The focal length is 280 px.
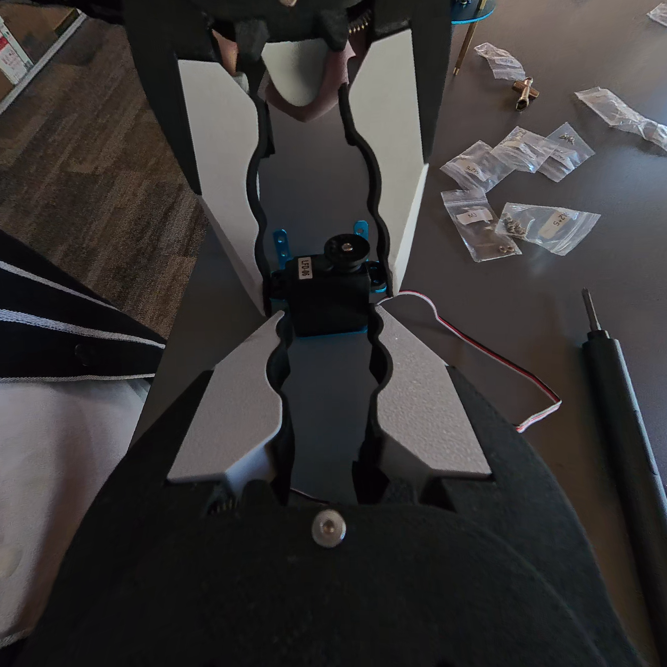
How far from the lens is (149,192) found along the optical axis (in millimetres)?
1587

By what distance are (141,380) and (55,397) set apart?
74mm

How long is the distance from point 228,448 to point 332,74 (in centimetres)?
15.3

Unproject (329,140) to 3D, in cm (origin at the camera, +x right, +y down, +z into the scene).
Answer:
(-0.3, -16.5, 23.9)

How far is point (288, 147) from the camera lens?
233 mm

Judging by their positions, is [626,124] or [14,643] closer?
[14,643]

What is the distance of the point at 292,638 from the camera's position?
39mm

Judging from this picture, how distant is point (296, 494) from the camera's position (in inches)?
5.38

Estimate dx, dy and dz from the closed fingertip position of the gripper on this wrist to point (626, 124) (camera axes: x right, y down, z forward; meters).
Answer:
(0.279, -0.185, 0.112)

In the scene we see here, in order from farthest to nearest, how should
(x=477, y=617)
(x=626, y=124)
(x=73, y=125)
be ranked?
(x=73, y=125)
(x=626, y=124)
(x=477, y=617)

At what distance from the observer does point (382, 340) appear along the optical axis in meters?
0.107

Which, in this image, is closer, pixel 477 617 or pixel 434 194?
pixel 477 617

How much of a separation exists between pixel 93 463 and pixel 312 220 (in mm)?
199

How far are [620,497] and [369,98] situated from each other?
0.219 m

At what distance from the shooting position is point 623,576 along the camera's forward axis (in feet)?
0.432

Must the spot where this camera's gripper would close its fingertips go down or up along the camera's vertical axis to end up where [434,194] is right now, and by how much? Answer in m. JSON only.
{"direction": "up", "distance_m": 0.097}

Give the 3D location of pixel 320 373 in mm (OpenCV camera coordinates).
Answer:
(-7, 23, 161)

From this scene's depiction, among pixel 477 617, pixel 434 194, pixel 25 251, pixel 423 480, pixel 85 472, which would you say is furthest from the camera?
pixel 434 194

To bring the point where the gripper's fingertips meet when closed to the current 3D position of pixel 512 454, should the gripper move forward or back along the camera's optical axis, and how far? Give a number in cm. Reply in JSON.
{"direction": "back", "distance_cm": 8.7}

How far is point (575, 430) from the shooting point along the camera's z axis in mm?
157

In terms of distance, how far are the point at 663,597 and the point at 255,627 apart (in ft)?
0.615

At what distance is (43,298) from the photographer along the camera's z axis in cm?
16.3

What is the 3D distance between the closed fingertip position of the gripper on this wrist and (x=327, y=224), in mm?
83

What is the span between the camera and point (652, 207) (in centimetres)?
23.3

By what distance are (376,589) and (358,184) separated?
9.36 inches

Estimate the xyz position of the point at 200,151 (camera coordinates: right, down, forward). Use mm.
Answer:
(-50, -69, 105)
